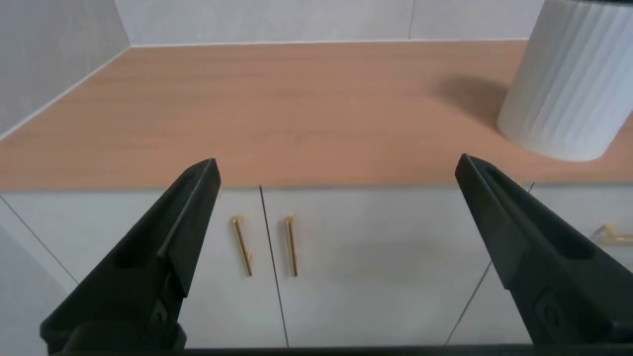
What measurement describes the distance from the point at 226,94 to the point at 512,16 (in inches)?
31.77

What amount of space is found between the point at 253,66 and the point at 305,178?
1.464 ft

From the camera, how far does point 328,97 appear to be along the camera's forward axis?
24.87 inches

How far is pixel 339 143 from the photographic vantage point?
0.499 metres

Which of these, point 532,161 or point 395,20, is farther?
point 395,20

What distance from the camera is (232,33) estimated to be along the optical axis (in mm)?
894

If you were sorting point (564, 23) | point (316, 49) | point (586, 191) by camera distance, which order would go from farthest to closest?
point (316, 49)
point (586, 191)
point (564, 23)

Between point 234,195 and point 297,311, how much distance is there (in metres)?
0.395

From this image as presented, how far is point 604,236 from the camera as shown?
54.5cm

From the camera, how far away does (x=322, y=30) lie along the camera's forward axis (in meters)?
0.895

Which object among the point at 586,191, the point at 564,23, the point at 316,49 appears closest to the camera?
the point at 564,23

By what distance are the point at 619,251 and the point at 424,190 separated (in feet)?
1.484

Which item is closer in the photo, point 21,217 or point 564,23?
point 564,23

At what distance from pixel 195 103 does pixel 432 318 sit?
71.0cm

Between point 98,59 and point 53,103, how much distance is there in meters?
0.215

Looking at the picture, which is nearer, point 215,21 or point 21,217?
point 21,217

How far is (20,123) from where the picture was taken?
22.30 inches

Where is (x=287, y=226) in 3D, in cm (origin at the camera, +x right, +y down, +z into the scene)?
(-4.4, 6.8, 49.1)

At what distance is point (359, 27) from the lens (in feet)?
2.924

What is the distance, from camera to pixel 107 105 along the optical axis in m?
0.602

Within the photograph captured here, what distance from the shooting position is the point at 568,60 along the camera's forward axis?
1.312 ft

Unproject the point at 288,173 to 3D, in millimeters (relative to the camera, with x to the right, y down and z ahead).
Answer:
(-38, -12, 441)

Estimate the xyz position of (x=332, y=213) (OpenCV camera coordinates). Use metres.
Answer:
(0.026, 0.048, 0.501)
